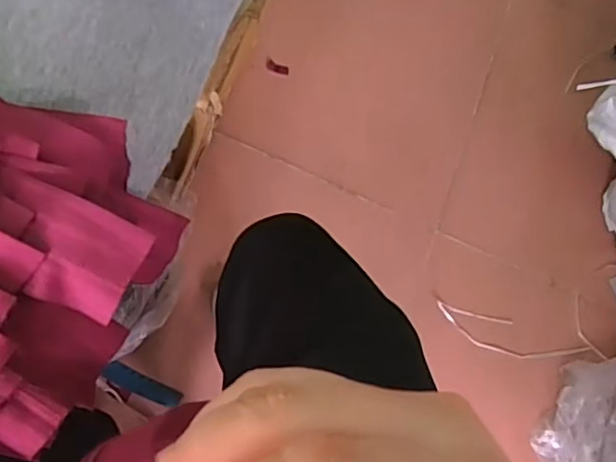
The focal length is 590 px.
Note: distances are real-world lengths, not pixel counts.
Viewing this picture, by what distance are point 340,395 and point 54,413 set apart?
0.147 m

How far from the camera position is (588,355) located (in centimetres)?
106.4

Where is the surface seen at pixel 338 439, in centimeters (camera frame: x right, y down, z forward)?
(0.7, 4.7, 12.8)

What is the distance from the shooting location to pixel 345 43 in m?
1.166

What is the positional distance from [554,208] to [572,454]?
0.452 m

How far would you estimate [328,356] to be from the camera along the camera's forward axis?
0.505 metres

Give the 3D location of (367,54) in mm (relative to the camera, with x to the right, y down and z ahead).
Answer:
(112, -321, 1168)

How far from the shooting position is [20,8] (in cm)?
26.5

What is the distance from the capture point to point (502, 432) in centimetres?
100.0

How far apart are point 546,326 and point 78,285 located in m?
1.012

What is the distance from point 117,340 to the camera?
261mm

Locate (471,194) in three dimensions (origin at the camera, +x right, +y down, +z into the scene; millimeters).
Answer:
(302, -61, 1112)

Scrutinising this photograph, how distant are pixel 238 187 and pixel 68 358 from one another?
0.785 m

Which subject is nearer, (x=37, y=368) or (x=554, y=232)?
(x=37, y=368)

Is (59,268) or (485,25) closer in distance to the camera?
(59,268)

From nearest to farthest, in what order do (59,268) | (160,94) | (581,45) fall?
(59,268)
(160,94)
(581,45)

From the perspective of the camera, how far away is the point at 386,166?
111.9 centimetres

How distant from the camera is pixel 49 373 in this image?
23.6 centimetres

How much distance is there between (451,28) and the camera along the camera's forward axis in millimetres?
1202

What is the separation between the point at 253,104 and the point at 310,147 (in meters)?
0.122

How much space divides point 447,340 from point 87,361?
0.865m

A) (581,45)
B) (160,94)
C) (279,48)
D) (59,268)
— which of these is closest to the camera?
(59,268)
